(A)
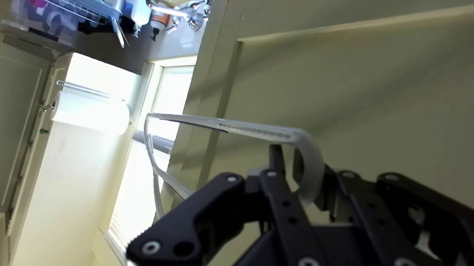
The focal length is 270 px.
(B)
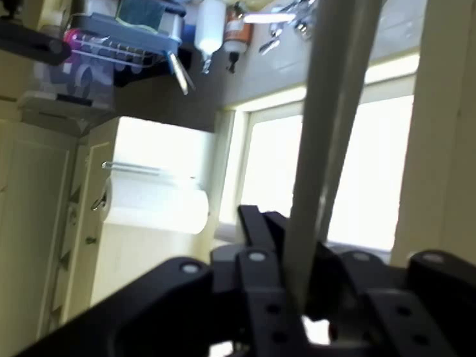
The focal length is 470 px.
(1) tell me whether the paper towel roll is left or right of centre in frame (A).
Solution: left
